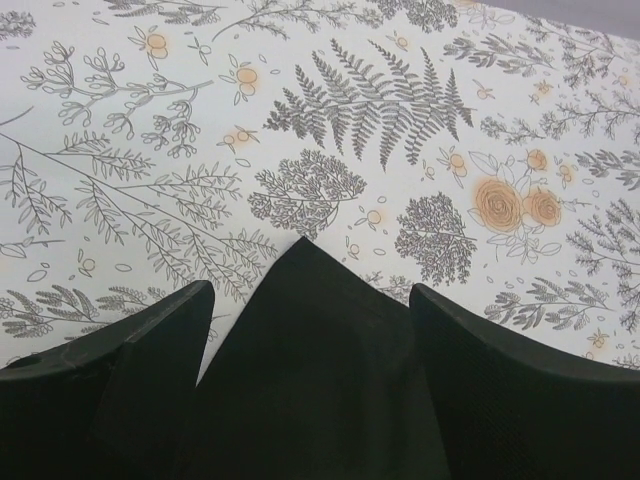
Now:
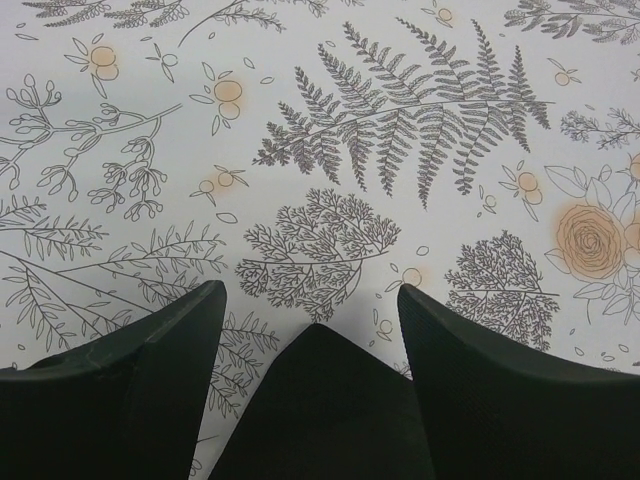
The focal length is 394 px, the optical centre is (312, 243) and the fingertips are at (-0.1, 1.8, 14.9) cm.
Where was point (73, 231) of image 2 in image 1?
[129, 160]
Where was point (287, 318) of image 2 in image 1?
[284, 236]
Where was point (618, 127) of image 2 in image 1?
[519, 131]
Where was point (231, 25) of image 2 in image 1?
[250, 31]
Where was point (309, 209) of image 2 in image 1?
[302, 163]
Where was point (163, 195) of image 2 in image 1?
[197, 142]
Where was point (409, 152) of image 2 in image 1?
[374, 132]
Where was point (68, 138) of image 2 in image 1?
[128, 95]
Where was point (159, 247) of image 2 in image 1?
[192, 178]
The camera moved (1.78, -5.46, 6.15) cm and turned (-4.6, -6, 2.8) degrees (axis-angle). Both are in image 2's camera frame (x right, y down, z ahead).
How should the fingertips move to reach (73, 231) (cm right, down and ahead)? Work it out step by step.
In image 1: (129, 160)
Lens distortion: small
With the camera's turn undone = (129, 160) rotated by (4.6, 6, -2.8) degrees = (170, 139)
Shift in x = 170 − 73 = 97 px
Pixels from centre = 170 − 312 = -142 px
Depth = (focal length × move right − pixels from centre × move ahead) / shift = (394 × 1.78 − (-142) × 6.15) / 97 = (701.32 − (-873.3)) / 97 = 1574.62 / 97 = 16.2 cm
Right of the camera = (x − centre x) × depth / focal length = (73 − 312) × 16.2 / 394 = -9.8 cm
Down from the camera = (y − centre y) × depth / focal length = (231 − 243) × 16.2 / 394 = -0.5 cm
Offset = (right, down, depth) − fingertips = (-9.8, -0.5, 16.2) − (-0.1, 1.8, 14.9) = (-9.7, -2.3, 1.3) cm
Would the fingertips close on that exact spot? no
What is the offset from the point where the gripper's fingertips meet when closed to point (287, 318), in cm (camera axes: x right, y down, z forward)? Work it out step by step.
In image 1: (284, 236)
Lens distortion: small
With the camera's turn undone = (284, 236) rotated by (4.6, 6, -2.8) degrees = (324, 205)
Shift in y = 205 − 318 = -113 px
Pixels from centre = 205 − 243 = -38 px
Depth = (focal length × move down − pixels from centre × move ahead) / shift = (394 × (-5.46) − (-38) × 6.15) / (-113) = (-2151.24 − (-233.7)) / (-113) = -1917.54 / (-113) = 17.0 cm
Right of the camera = (x − centre x) × depth / focal length = (287 − 312) × 17.0 / 394 = -1.1 cm
Down from the camera = (y − centre y) × depth / focal length = (318 − 243) × 17.0 / 394 = 3.2 cm
Offset = (right, down, depth) − fingertips = (-1.1, 3.2, 17.0) − (-0.1, 1.8, 14.9) = (-1.0, 1.4, 2.1) cm
Would the fingertips close on that exact spot? no
